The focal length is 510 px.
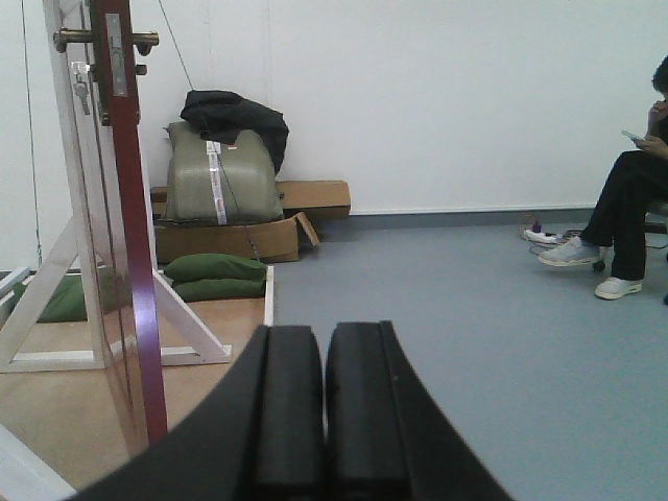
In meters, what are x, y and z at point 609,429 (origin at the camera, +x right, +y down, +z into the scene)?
(0.826, 0.587, 1.489)

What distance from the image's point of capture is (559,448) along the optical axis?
4.633ft

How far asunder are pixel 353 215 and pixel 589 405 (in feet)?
6.45

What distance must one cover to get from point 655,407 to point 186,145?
2364 millimetres

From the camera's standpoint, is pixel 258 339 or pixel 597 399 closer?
pixel 258 339

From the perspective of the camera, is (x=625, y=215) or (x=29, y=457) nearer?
(x=29, y=457)

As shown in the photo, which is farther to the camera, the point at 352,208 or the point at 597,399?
the point at 352,208

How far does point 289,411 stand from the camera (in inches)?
3.63

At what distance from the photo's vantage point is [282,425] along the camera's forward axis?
0.09 m

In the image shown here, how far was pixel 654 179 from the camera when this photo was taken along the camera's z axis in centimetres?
226.1

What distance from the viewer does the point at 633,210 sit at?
7.611ft

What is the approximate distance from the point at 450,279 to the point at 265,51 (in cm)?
167.0

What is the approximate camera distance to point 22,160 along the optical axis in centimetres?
224.1

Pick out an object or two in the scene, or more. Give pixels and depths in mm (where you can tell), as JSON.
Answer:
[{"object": "brass-coloured metal handle", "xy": [73, 39]}, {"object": "brown door", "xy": [142, 314], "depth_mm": 925}]

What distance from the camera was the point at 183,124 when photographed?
2.93 m

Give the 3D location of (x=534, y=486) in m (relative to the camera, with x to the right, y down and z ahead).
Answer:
(0.526, 0.648, 1.281)

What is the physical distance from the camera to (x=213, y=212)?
2639mm

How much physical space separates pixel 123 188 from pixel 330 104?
239.2 centimetres
